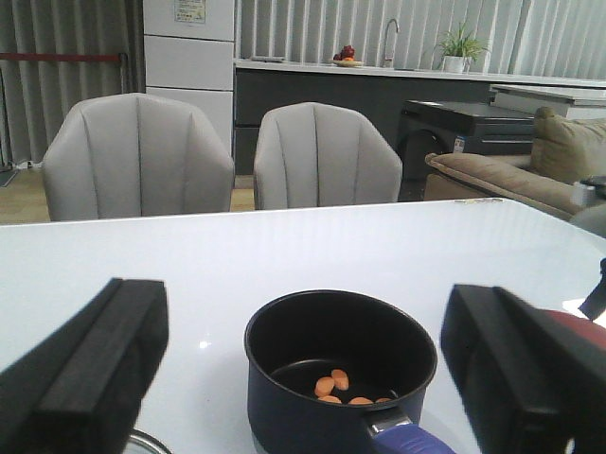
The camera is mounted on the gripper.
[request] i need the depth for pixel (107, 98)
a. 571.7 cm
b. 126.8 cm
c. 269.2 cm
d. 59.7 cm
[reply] b
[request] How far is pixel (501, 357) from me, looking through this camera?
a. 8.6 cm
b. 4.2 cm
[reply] a
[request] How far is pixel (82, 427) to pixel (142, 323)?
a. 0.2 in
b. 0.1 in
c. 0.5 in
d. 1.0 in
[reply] d
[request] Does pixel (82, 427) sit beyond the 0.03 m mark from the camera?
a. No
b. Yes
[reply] b
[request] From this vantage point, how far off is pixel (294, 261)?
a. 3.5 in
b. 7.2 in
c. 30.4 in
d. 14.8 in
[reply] c
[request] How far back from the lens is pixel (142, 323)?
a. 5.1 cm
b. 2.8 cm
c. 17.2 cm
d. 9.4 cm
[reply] d
